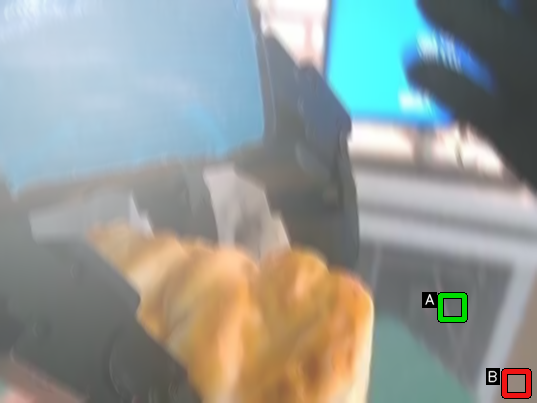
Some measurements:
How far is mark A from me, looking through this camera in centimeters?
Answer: 146 centimetres
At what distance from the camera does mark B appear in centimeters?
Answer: 168 centimetres
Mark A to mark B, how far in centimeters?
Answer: 53 centimetres
